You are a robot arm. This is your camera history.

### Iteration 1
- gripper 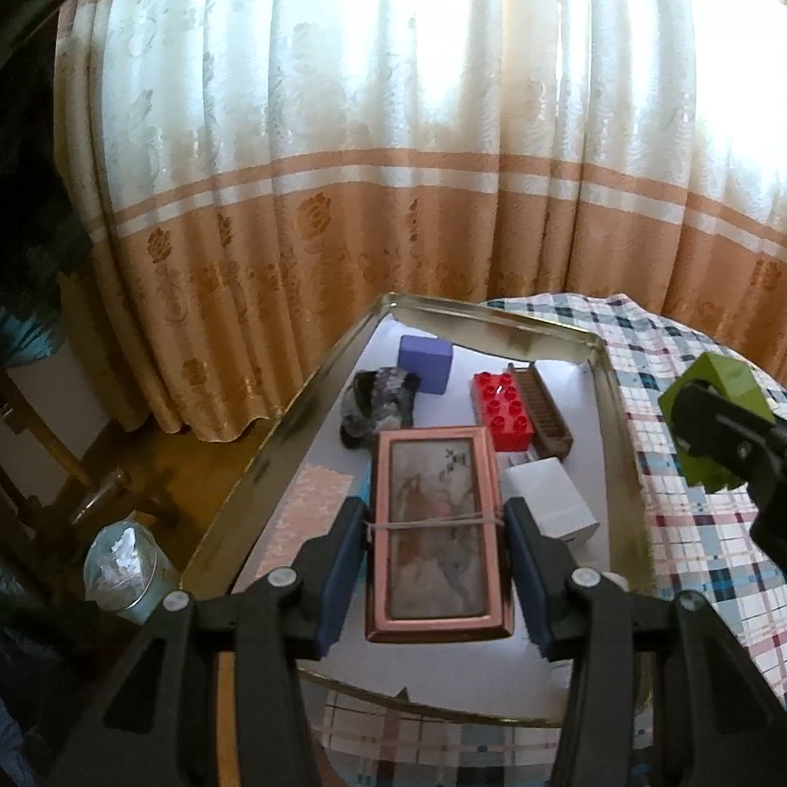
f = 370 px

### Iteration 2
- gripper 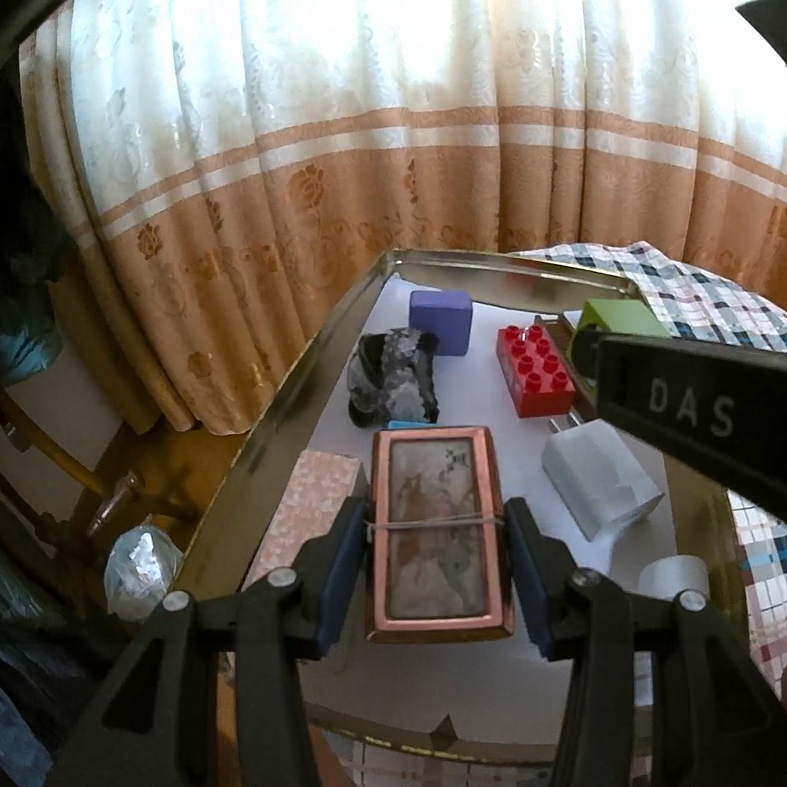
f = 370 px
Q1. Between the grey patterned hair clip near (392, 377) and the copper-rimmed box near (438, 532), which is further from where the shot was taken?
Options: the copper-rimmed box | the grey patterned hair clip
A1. the grey patterned hair clip

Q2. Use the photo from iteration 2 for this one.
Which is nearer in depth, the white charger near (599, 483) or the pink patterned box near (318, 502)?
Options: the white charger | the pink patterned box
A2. the pink patterned box

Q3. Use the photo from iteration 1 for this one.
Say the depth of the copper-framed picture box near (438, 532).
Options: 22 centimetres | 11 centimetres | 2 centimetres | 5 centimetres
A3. 11 centimetres

